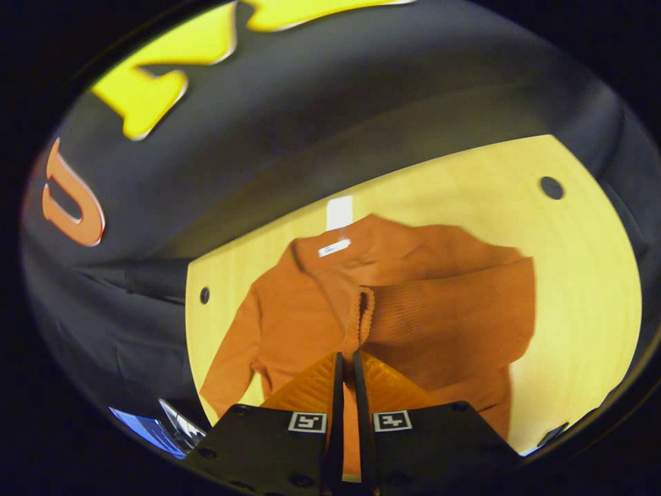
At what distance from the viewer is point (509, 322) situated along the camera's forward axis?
19.3 centimetres

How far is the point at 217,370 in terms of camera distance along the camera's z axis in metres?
0.420

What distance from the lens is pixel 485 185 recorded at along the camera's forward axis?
31.4 centimetres

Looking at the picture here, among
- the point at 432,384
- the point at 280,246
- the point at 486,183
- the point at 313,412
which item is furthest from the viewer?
the point at 280,246

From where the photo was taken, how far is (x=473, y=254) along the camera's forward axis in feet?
0.875

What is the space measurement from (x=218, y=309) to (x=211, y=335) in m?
0.088

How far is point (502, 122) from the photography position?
24.6 cm

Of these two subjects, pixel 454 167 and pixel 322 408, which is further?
pixel 454 167

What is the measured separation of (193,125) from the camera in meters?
0.182

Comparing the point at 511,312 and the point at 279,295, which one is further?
the point at 279,295

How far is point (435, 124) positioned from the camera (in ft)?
0.865

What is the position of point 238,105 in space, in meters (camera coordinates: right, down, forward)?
(-0.103, -0.174, 0.176)

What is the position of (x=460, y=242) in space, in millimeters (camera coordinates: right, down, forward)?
(188, -11, 281)

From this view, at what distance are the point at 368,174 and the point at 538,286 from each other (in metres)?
0.374

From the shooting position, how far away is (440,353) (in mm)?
173

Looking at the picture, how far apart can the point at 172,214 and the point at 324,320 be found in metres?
0.351

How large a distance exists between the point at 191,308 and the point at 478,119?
2.901 feet

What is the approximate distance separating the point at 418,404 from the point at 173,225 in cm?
48.7

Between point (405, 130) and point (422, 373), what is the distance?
1.182 feet

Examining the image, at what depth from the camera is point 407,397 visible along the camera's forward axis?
76 mm

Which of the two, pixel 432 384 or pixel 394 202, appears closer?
pixel 432 384

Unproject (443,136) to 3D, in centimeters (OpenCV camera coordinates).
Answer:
(18.8, -22.2, 29.9)

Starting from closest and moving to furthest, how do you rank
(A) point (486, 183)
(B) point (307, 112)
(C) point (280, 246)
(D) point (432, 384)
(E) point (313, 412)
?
(E) point (313, 412) → (D) point (432, 384) → (B) point (307, 112) → (A) point (486, 183) → (C) point (280, 246)
